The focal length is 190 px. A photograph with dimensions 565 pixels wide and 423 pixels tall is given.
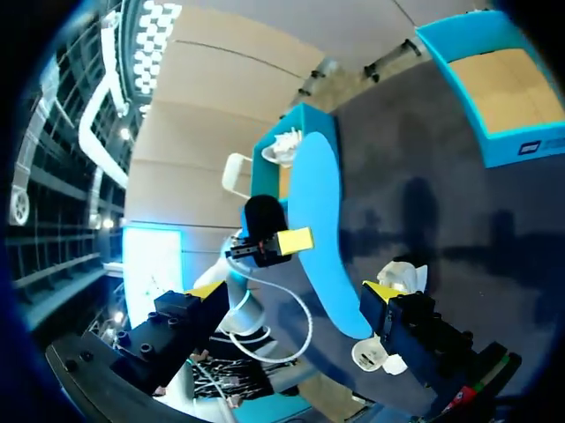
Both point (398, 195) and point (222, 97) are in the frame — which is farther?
point (222, 97)

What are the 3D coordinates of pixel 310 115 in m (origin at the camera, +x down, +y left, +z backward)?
(-0.305, -0.046, -0.501)

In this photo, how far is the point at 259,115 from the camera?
2224 millimetres

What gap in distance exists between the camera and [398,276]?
281 mm

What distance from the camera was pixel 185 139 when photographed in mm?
1702

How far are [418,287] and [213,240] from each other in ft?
6.541

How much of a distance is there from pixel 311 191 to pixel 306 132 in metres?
0.354

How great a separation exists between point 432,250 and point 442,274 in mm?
58

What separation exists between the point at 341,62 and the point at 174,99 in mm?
1860

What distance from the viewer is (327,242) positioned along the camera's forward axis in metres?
0.177

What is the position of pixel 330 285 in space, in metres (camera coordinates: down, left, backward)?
(0.073, -0.037, -0.184)

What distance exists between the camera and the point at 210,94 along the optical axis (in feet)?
5.543

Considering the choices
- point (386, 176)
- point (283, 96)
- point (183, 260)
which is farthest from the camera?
point (283, 96)

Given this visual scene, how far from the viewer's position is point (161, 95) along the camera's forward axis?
4.546 feet

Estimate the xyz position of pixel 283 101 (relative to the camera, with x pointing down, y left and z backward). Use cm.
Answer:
(-153.5, 15.1, -213.8)

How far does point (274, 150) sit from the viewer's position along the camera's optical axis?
661 mm

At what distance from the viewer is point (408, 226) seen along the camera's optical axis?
1.198ft

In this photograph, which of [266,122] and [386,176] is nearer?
[386,176]

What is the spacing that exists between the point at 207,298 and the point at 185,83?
7.712 ft

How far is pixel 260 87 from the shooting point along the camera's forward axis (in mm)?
1837

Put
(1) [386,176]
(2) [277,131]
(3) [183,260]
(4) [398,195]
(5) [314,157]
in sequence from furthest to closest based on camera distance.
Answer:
(3) [183,260], (2) [277,131], (1) [386,176], (4) [398,195], (5) [314,157]

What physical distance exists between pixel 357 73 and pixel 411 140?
57.51 inches

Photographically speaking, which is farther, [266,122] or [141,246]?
[266,122]
